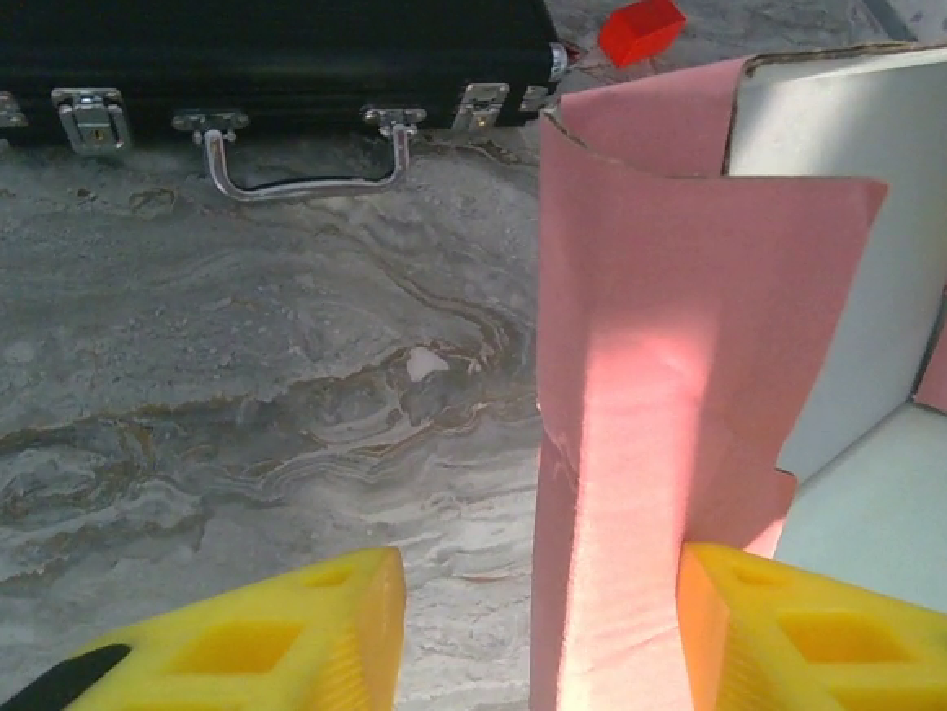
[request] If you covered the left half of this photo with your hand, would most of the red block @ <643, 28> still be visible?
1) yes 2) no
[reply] 1
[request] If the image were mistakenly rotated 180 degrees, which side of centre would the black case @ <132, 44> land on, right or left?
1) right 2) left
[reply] 1
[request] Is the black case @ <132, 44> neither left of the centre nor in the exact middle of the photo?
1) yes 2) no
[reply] 2
